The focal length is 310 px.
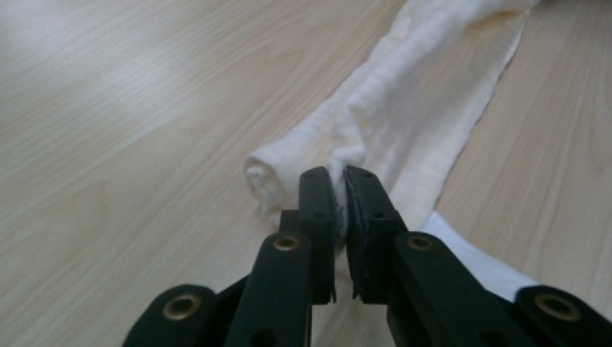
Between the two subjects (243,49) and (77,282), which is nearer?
(77,282)

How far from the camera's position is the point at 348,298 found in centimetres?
12.0

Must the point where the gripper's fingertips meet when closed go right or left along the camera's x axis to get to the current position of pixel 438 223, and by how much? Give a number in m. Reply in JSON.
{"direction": "right", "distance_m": 0.043}

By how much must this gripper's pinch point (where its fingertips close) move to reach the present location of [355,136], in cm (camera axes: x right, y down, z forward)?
(1.1, -2.3, 1.7)

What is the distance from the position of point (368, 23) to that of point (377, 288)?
7.41 inches

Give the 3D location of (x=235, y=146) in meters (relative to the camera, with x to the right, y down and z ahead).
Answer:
(-0.036, -0.014, 0.159)

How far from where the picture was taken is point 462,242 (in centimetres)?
13.0

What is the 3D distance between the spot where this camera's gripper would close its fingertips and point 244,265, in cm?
4.8

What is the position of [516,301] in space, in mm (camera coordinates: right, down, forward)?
(39, 24, 58)

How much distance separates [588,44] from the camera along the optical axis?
0.649 feet

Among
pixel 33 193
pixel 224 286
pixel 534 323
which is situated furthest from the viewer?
pixel 33 193

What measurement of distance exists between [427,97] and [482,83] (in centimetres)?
3.7

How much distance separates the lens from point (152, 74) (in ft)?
0.617

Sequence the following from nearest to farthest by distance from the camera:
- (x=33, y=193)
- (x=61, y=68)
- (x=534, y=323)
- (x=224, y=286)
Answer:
(x=534, y=323) → (x=224, y=286) → (x=33, y=193) → (x=61, y=68)

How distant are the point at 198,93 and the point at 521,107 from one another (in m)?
0.180

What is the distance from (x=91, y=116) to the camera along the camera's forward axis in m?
0.171

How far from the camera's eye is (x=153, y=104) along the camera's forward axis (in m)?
0.175

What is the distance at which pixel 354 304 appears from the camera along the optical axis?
0.119 meters

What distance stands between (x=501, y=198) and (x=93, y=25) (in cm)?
27.4

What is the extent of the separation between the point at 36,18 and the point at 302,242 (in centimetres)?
27.3

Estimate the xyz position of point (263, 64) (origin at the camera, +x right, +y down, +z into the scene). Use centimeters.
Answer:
(-2.6, -6.7, 19.1)

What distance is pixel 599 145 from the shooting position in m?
0.156

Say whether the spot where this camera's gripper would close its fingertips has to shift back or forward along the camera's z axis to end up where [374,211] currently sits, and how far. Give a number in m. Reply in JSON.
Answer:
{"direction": "back", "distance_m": 0.035}

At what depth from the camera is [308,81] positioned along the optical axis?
183mm

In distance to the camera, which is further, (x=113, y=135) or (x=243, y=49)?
(x=243, y=49)

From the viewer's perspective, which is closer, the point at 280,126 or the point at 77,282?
the point at 77,282

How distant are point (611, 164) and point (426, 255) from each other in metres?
0.149
